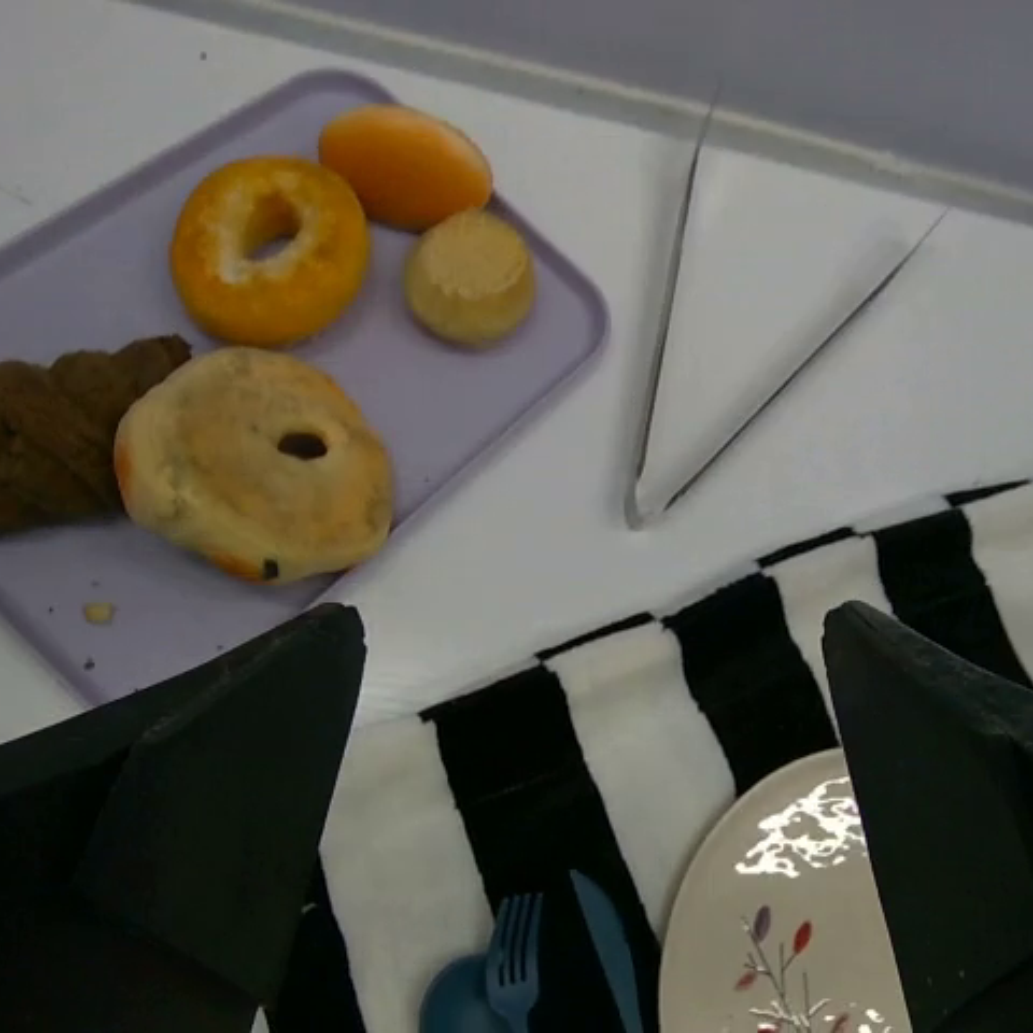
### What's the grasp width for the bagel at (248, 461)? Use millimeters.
around 107 mm

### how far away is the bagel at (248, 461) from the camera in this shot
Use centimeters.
around 33.0 cm

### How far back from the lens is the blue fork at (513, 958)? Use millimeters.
around 338 mm

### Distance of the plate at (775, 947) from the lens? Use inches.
around 14.4 in

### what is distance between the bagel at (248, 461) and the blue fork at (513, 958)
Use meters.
around 0.225 m

